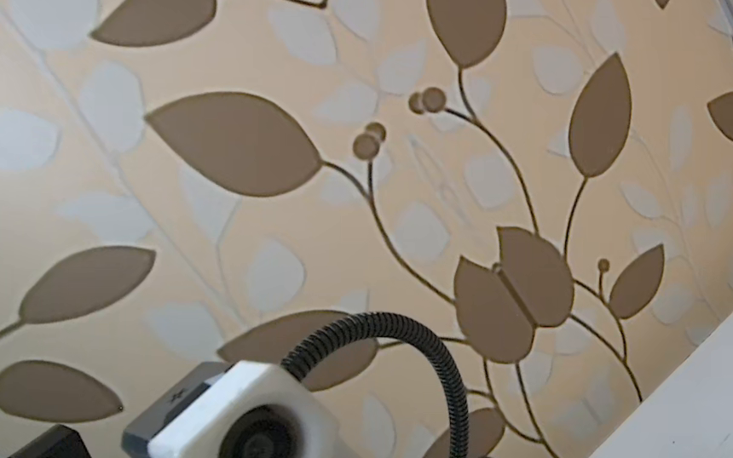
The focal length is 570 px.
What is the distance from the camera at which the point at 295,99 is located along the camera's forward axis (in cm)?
64.3

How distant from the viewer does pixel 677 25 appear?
0.689m

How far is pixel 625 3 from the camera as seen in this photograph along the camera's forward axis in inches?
26.87

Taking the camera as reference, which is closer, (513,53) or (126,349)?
(126,349)

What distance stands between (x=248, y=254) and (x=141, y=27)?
21.1 centimetres

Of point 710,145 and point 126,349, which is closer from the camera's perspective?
point 126,349

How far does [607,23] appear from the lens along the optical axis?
26.73 inches

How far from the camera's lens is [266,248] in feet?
2.092

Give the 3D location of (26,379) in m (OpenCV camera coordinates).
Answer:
(-0.282, 0.127, 0.610)

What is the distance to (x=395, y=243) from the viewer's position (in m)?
0.650

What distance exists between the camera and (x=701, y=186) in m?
0.688

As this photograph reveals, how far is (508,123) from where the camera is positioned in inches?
26.18

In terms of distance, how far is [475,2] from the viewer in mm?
664

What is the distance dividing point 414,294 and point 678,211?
364 mm

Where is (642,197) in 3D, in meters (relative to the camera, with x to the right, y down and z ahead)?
(0.352, -0.041, 0.680)

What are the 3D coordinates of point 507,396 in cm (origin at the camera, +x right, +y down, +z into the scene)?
(16.7, 18.6, 65.7)

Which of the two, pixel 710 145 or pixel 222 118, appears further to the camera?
pixel 710 145

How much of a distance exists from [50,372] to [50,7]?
0.298 metres

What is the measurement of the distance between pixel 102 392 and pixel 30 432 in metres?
0.060

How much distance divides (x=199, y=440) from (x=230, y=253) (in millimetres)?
487

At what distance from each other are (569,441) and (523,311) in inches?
6.66
